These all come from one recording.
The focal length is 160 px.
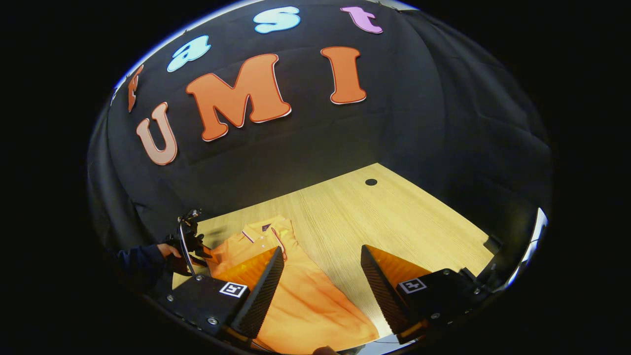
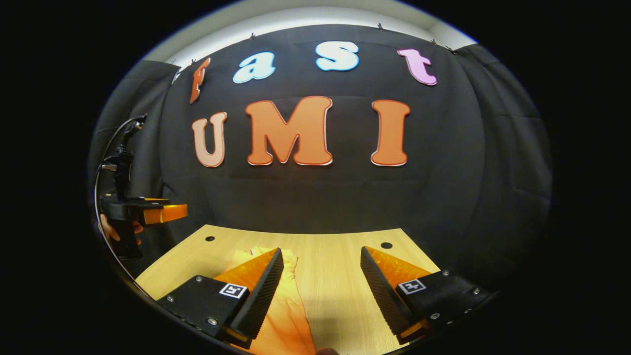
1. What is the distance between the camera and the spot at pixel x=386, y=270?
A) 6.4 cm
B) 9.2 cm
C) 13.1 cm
B
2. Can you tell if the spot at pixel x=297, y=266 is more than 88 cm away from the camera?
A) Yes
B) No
B
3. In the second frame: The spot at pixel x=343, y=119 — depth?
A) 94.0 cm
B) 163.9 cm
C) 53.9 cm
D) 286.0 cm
C
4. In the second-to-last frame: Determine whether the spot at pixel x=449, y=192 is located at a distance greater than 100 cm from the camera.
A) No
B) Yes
A
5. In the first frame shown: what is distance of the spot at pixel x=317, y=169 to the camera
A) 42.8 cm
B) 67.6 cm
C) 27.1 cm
B
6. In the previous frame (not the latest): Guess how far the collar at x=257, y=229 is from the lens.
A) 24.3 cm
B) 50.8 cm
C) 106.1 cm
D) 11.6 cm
B
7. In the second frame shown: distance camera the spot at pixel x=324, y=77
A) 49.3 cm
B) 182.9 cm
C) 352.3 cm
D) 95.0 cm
A
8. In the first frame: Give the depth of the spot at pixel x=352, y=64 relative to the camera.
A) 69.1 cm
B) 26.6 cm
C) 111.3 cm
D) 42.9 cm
D
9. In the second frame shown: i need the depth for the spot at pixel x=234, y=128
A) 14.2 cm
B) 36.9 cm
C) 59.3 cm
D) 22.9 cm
C
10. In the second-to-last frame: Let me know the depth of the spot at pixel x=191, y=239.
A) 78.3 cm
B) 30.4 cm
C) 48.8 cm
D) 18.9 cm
B
